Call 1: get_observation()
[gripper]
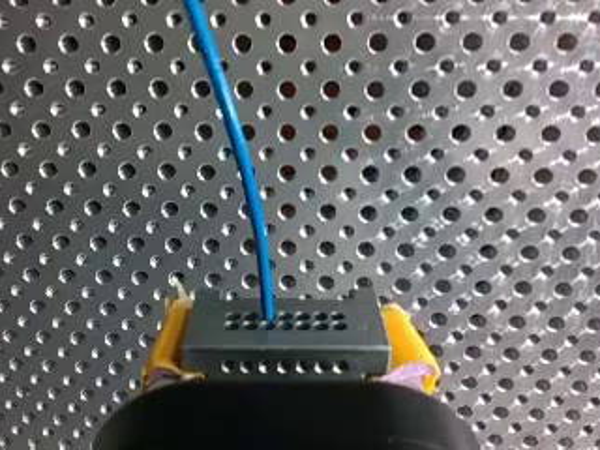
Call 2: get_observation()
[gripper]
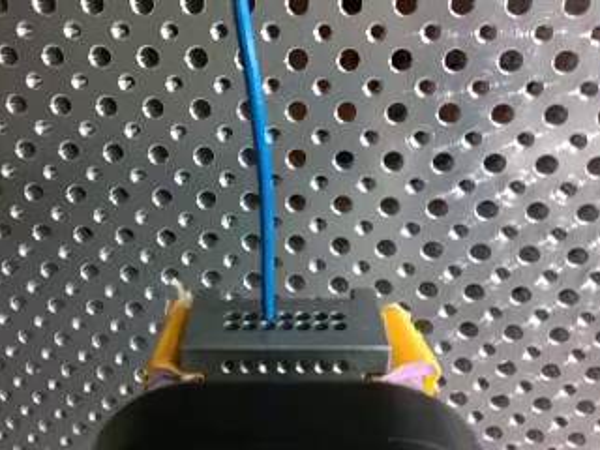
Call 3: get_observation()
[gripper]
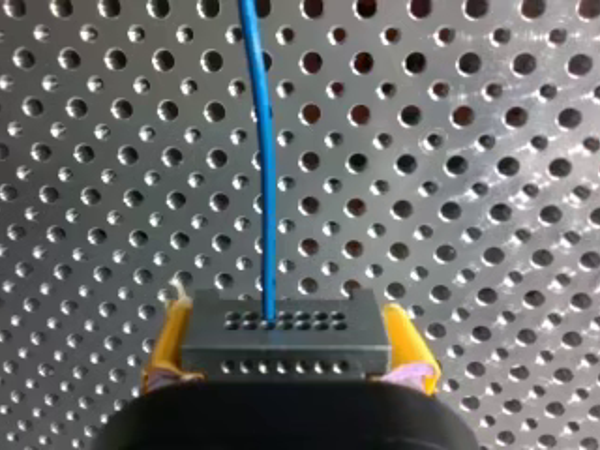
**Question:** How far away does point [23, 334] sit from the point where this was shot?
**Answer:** 29.1 cm.

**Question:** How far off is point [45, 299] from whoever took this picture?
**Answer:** 28.1 cm.

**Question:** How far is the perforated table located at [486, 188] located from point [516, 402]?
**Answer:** 11.7 cm.

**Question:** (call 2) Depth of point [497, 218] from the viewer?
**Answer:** 24.4 cm.

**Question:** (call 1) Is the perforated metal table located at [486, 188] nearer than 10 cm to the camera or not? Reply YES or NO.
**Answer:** NO.

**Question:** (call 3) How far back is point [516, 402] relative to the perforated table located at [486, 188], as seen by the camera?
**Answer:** 4.4 cm.

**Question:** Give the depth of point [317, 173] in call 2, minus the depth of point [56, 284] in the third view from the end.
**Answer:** -6.3 cm.

